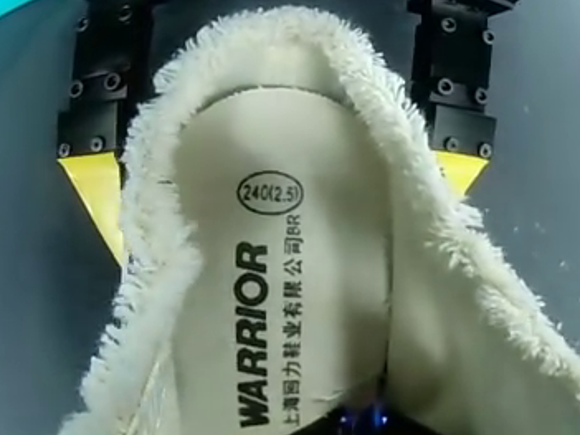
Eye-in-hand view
Taking depth into account, point (99, 199) and point (521, 397) are 113 millimetres apart.
Depth-wise, of point (541, 123) and point (506, 280), the nearer is point (506, 280).
As far as I can tell, point (209, 234) is 89 millimetres from the camera.
As far as I can tell, point (99, 199) is 85 millimetres from the camera.
